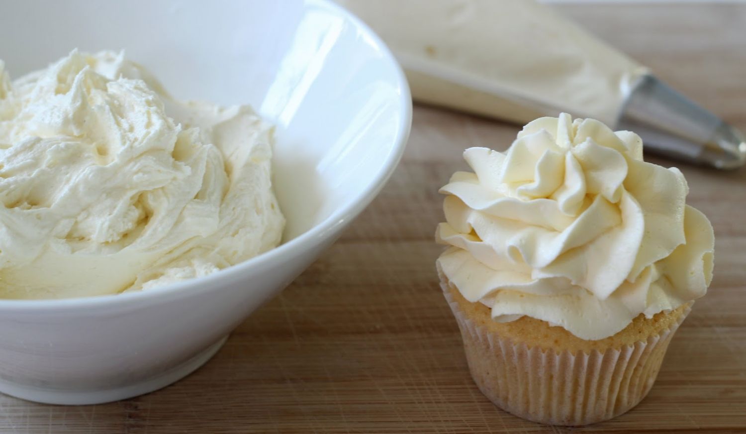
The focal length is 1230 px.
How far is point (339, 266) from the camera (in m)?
0.411
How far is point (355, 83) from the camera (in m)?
0.394
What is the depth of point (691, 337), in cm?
38.1
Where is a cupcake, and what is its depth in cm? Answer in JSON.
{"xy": [570, 268], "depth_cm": 32.7}
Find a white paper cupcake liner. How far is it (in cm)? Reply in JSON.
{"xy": [561, 374], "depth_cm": 34.2}
